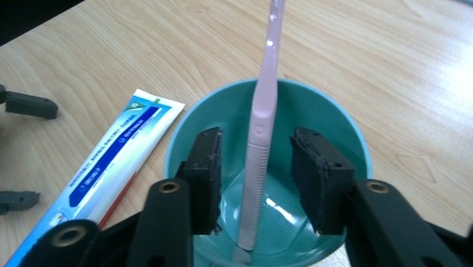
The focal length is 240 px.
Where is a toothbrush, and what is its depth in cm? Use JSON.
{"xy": [262, 139], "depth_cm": 12.4}
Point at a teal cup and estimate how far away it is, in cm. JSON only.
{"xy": [340, 128], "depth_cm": 11.5}
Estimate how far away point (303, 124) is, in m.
0.138
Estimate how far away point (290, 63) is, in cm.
25.7
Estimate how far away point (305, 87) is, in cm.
11.6
